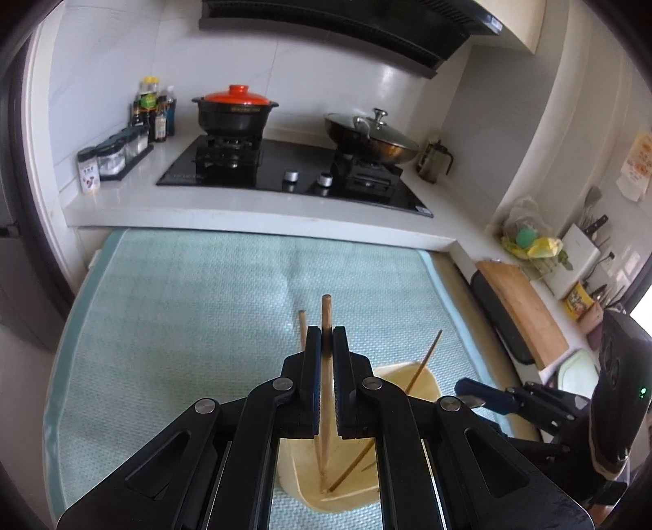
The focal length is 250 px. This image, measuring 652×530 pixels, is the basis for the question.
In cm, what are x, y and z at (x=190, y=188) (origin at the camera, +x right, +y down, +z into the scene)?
(-30.5, -18.6, 49.4)

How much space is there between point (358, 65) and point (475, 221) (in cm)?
75.0

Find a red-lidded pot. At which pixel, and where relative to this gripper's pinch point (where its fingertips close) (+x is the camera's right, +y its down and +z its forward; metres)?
[234,108], offset (-0.225, -0.442, 0.380)

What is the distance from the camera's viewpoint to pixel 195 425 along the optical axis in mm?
55

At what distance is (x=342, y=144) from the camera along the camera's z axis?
66.4 centimetres

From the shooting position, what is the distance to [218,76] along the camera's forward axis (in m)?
0.67

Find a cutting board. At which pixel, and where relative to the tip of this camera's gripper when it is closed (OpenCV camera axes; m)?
(520, 302), offset (0.474, 0.043, 0.341)

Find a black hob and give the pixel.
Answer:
(285,167)

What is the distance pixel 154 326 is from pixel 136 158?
55.6 cm

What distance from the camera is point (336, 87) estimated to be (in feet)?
2.59

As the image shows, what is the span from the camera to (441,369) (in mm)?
393

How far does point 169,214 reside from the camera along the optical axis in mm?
435

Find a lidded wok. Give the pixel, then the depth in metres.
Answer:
(373,137), 0.580 metres

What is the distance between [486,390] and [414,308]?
1.131ft

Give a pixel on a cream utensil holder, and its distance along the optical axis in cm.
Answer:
(424, 379), 23.6 cm

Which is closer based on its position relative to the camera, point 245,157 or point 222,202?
point 222,202

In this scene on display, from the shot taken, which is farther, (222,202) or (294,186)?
(294,186)

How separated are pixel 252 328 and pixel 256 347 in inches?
1.28

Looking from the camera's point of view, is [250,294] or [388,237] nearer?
[250,294]

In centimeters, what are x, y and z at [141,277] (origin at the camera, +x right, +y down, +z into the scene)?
(-32.9, 1.2, 36.7)

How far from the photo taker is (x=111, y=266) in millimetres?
355

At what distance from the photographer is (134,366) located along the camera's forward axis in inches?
10.29
